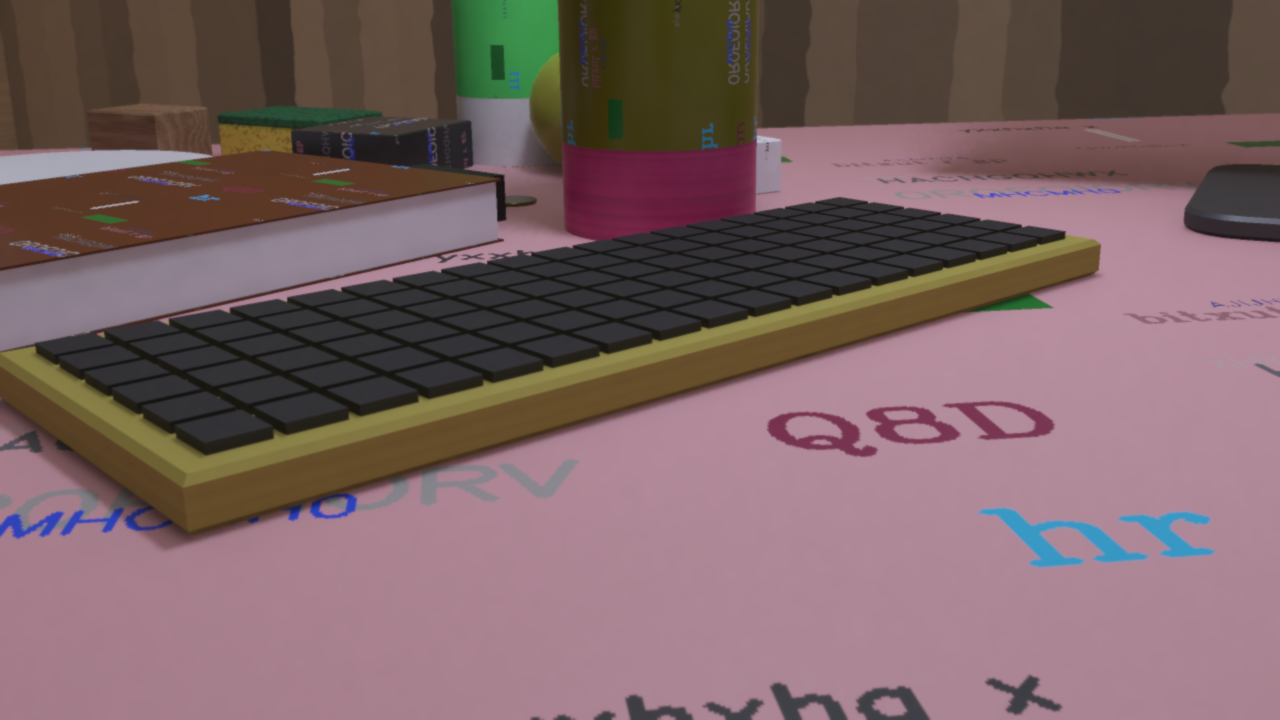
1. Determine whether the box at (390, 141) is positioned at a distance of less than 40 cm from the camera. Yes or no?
No.
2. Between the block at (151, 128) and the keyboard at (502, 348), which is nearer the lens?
keyboard
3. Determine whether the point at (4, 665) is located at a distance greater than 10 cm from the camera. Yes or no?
Yes.
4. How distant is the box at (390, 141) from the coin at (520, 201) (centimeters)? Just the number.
10.5
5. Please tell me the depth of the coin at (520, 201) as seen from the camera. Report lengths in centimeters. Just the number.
67.1
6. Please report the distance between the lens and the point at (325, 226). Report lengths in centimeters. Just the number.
51.0
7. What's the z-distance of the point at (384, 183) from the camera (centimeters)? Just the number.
56.7
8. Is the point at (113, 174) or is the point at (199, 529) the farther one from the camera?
point at (113, 174)
